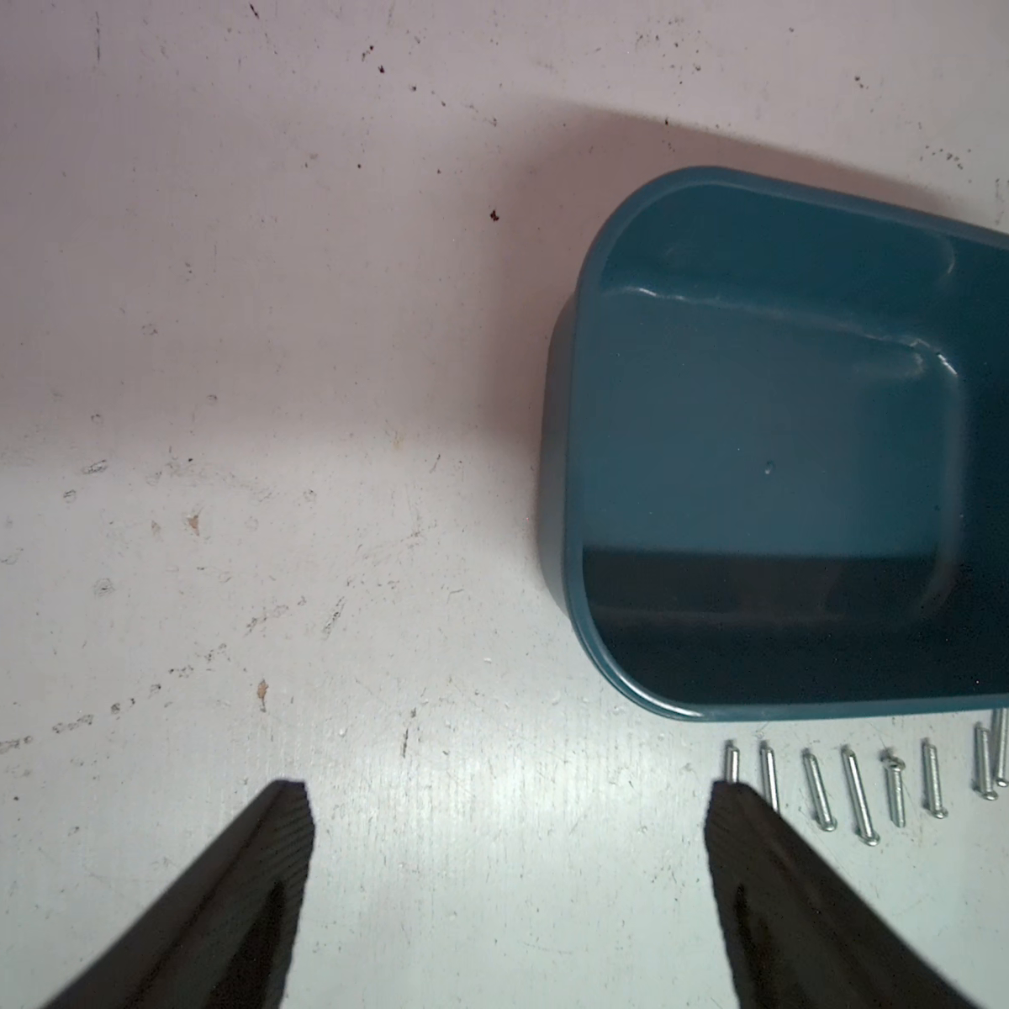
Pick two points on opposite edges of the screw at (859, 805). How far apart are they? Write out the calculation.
Actual span: about 4.7 cm
Opposite edges: (843, 747), (870, 845)
Apparent span = sqrt((870 - 843)^2 + (845 - 747)^2) = 102 px
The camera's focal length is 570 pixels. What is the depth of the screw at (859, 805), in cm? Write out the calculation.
Distance = focal length * actual span / apparent span = 570 * 4.7 / 102 = 26.3 cm
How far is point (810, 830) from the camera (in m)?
0.269
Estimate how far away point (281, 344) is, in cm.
20.6
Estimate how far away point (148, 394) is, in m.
0.196
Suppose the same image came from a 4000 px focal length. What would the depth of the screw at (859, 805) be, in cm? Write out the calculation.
Distance = focal length * actual span / apparent span = 4000 * 4.7 / 102 = 184.3 cm
